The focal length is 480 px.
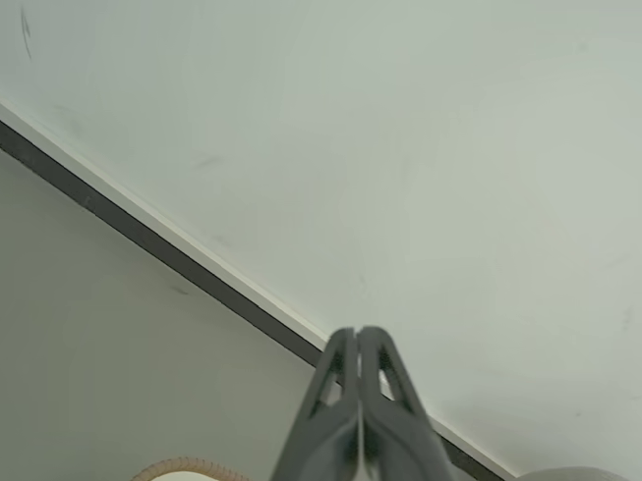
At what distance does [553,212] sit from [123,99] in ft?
1.96

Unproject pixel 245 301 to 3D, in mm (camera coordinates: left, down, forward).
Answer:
(123, 103, 794)

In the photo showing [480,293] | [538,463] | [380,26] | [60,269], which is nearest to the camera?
[380,26]

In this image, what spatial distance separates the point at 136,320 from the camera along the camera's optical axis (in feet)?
2.21

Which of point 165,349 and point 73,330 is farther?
point 165,349

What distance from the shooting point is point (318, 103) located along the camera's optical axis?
0.63 metres

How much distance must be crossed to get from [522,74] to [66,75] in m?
0.57

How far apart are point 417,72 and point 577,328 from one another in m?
0.47

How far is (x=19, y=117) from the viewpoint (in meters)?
0.69

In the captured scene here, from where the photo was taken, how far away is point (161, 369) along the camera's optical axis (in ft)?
2.11

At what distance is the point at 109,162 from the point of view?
28.11 inches

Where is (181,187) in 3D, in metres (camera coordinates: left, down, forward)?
(0.199, -0.073, 0.717)

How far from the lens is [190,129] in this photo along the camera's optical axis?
674mm

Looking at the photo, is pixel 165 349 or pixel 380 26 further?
pixel 165 349

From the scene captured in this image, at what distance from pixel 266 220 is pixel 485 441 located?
0.60 metres

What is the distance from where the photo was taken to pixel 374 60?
599 millimetres

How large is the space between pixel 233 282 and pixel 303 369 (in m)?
0.20

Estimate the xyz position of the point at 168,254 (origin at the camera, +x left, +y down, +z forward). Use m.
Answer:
(0.237, 0.024, 0.768)

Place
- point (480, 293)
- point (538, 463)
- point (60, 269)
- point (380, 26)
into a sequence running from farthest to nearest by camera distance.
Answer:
point (538, 463), point (480, 293), point (60, 269), point (380, 26)

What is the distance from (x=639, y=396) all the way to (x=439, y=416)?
351 millimetres

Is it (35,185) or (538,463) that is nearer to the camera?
(35,185)

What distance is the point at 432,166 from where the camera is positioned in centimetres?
64.7

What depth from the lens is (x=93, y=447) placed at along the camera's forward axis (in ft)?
1.70
